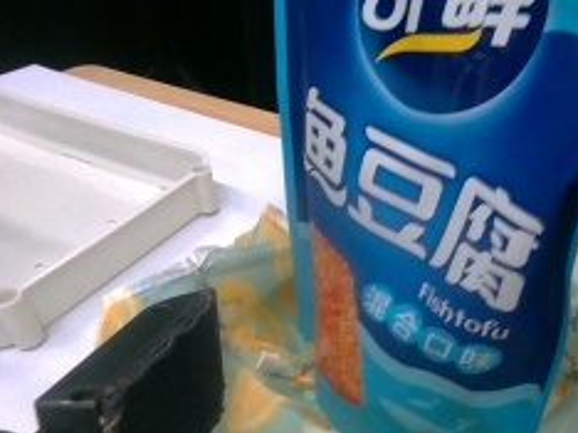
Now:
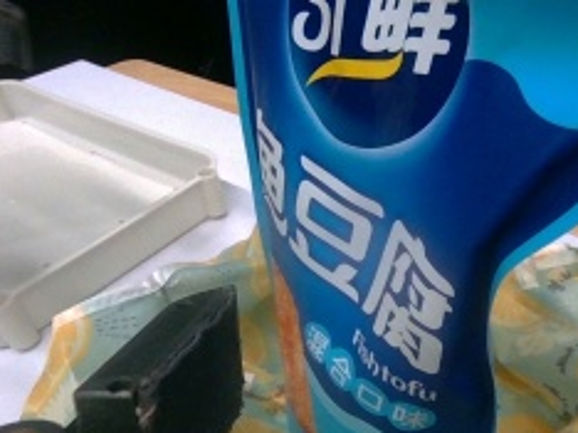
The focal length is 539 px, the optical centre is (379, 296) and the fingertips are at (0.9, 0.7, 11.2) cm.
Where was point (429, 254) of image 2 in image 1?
[515, 199]
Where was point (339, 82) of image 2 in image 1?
[414, 57]
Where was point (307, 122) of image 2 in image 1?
[375, 95]
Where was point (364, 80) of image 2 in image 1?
[442, 53]
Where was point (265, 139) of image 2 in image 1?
[320, 116]
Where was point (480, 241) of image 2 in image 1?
[567, 182]
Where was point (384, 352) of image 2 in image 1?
[459, 298]
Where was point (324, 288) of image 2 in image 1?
[387, 249]
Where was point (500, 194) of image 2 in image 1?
out of view
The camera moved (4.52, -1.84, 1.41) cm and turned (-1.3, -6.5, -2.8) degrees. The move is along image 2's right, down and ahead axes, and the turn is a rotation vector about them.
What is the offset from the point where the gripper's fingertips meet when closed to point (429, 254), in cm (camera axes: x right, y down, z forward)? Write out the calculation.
In image 1: (515, 199)
Lens distortion: small
Without the rotation = (515, 199) rotated by (1.3, 6.5, 2.8) degrees = (588, 191)
Shift in x = 588 - 429 = 159 px
Pixels from centre = 588 - 379 = 209 px
Depth = (focal length × move right - pixels from centre × move ahead) / shift = (539 × 4.52 - 209 × 1.41) / 159 = (2436.28 - 294.69) / 159 = 2141.59 / 159 = 13.5 cm
Right of the camera = (x - centre x) × depth / focal length = (429 - 379) × 13.5 / 539 = 1.3 cm
Down from the camera = (y - centre y) × depth / focal length = (254 - 296) × 13.5 / 539 = -1.1 cm
From the fingertips = (right, down, depth) - fingertips = (1.3, -1.1, 13.5) - (0.9, 0.7, 11.2) = (0.4, -1.8, 2.3) cm
Would closing now pinch that exact spot? no
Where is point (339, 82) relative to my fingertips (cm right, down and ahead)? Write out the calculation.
In image 1: (414, 57)
Lens distortion: small
Without the rotation = (414, 57) rotated by (1.3, 6.5, 2.8) degrees = (489, 42)
Shift in x = 489 - 339 = 150 px
Pixels from centre = 489 - 379 = 110 px
Depth = (focal length × move right - pixels from centre × move ahead) / shift = (539 × 4.52 - 110 × 1.41) / 150 = (2436.28 - 155.1) / 150 = 2281.18 / 150 = 15.2 cm
Right of the camera = (x - centre x) × depth / focal length = (339 - 379) × 15.2 / 539 = -1.1 cm
Down from the camera = (y - centre y) × depth / focal length = (82 - 296) × 15.2 / 539 = -6.0 cm
From the fingertips = (right, down, depth) - fingertips = (-1.1, -6.0, 15.2) - (0.9, 0.7, 11.2) = (-2.0, -6.7, 4.0) cm
Would closing now pinch that exact spot? no
